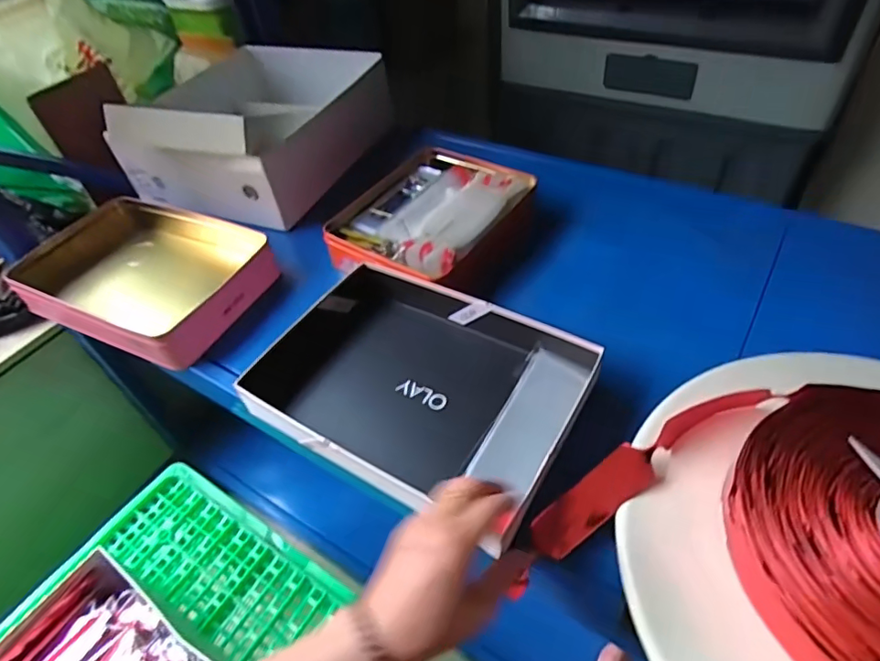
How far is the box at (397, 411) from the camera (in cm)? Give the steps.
Edge pixels: (284, 332), (548, 470)
True size ≈ 31.5 cm
Size in the image = √((548 − 284)² + (470 − 332)²) = 298 px
Focal length ≈ 540 px
Distance from the camera = focal length × true size ÷ size in the image = 540 × 31.5 ÷ 298 = 57.1 cm
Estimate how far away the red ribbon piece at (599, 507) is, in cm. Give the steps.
Edge pixels: (535, 550), (652, 452)
True size ≈ 12.8 cm
Size in the image = √((652 − 535)² + (550 − 452)²) = 153 px
Distance from the camera = focal length × true size ÷ size in the image = 540 × 12.8 ÷ 153 = 45.2 cm
